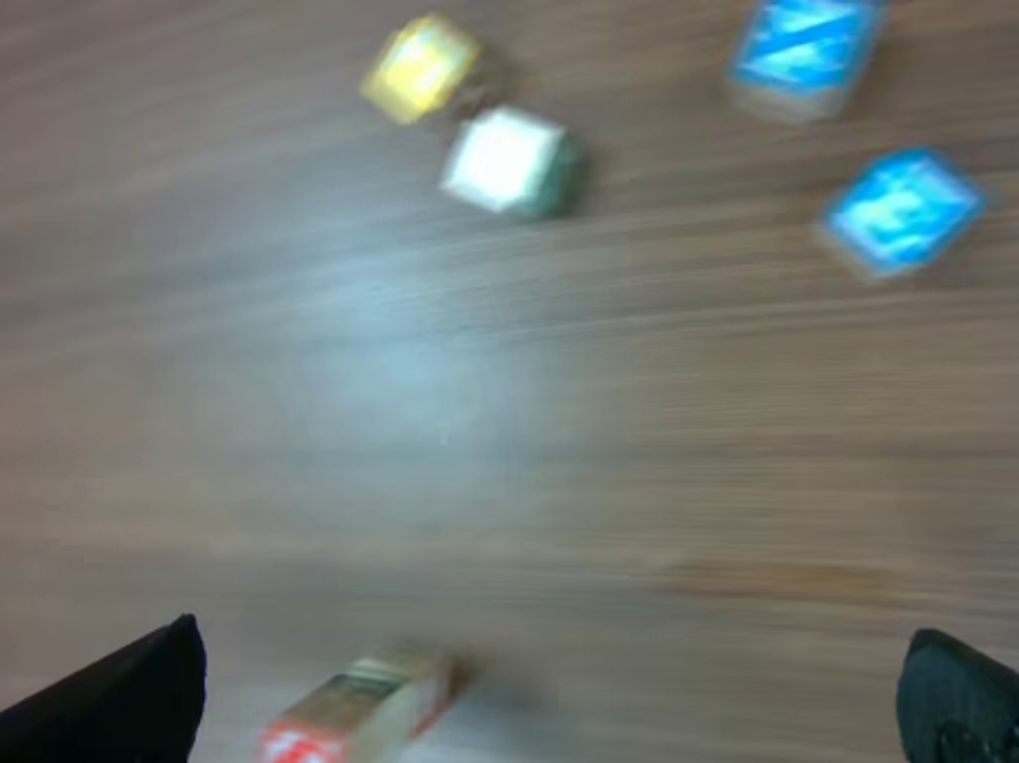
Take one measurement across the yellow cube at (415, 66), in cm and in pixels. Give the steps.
Physical span ≈ 3.2 cm
Opposite edges: (388, 47), (454, 92)
Apparent span = √((454 - 388)² + (92 - 47)²) = 80 px
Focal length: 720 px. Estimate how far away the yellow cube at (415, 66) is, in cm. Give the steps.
Depth = focal length · physical span / apparent span = 720 · 3.2 / 80 = 28.8 cm
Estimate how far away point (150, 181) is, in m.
0.368
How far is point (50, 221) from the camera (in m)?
0.390
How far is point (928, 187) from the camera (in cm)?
23.2
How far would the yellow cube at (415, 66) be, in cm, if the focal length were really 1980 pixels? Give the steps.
Depth = focal length · physical span / apparent span = 1980 · 3.2 / 80 = 79.2 cm
